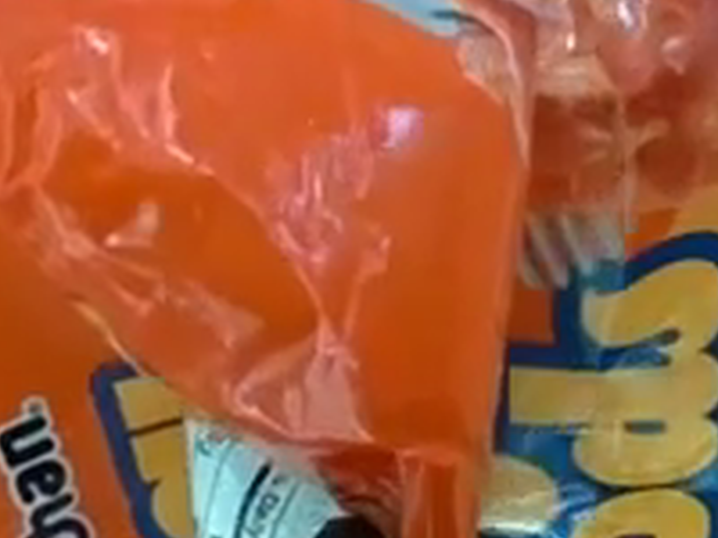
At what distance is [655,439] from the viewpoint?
11.0 centimetres

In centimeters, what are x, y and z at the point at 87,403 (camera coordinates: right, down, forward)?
(-3.1, 1.5, 12.9)

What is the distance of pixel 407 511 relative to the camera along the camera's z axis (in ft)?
0.288

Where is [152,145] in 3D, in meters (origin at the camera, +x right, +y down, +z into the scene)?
(-0.016, -0.010, 0.091)

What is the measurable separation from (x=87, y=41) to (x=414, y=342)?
3.6 centimetres

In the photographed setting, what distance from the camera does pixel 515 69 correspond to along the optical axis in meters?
0.087

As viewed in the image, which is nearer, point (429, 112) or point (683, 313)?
point (429, 112)

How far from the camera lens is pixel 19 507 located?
5.04 inches

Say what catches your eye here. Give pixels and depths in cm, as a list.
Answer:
- red packet [174, 184]: 9.1 cm

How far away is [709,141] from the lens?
10.2 centimetres

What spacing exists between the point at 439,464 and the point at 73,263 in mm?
35

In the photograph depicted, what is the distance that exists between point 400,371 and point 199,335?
0.017 m

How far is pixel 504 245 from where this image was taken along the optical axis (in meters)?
0.085

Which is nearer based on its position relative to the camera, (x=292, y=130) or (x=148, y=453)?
(x=292, y=130)

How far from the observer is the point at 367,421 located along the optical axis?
0.088 m

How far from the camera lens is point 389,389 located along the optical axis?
0.087 m

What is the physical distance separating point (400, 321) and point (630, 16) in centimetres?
3.2
